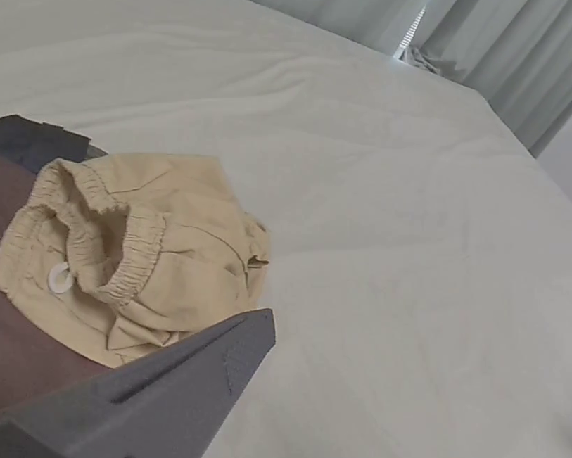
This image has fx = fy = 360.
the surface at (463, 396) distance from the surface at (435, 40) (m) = 1.41
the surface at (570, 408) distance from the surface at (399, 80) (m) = 1.10
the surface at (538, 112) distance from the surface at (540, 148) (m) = 0.34
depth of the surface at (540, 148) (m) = 1.91
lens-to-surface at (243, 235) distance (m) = 0.41
